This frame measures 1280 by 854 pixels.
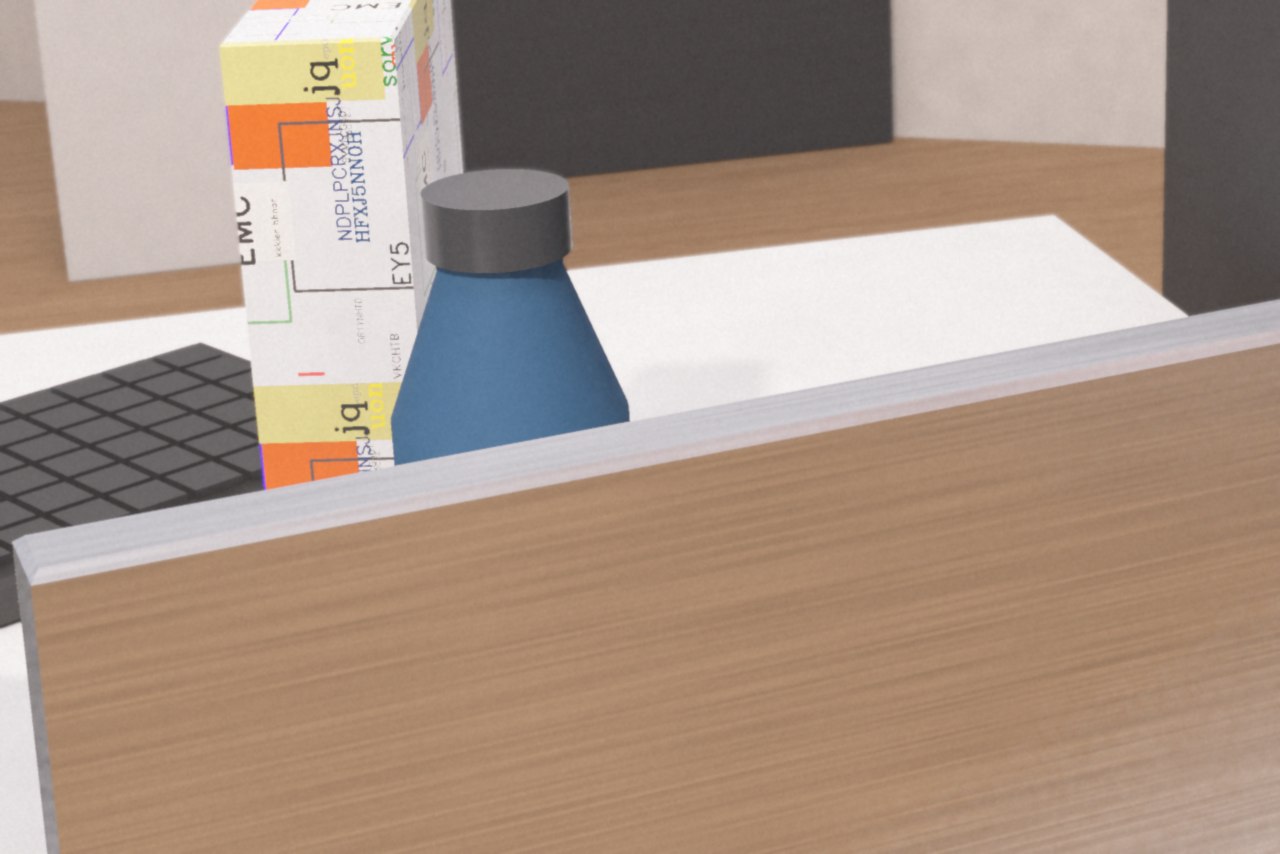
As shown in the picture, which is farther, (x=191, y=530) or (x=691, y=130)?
(x=691, y=130)

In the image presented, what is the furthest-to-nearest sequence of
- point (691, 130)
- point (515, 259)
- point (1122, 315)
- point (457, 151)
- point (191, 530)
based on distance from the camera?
point (691, 130)
point (1122, 315)
point (457, 151)
point (515, 259)
point (191, 530)

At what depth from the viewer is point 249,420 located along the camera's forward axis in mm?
872

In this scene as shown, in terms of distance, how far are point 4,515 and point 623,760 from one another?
55.2 centimetres

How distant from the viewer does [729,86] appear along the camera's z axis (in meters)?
3.74

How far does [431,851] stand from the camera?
0.28m

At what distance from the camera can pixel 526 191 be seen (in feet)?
1.89

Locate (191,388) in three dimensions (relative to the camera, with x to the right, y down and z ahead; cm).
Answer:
(-14.1, -1.2, 90.2)

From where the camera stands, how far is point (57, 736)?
10.13 inches

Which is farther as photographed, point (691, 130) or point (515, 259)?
point (691, 130)

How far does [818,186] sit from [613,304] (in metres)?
2.66

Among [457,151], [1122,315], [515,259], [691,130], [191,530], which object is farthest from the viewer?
[691,130]

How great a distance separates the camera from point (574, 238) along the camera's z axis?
348.4cm

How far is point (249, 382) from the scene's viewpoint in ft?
2.96

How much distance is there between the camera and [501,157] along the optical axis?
12.157ft

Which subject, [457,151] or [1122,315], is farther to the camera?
[1122,315]

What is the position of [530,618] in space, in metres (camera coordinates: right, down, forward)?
(-0.010, 0.018, 0.272)

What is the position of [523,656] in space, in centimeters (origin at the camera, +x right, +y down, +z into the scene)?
(-1.1, 2.2, 27.3)

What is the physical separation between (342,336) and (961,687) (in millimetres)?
339

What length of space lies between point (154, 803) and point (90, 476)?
579 mm

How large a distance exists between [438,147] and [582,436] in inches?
15.60

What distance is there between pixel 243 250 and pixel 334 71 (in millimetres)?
44

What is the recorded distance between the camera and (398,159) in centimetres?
60.4
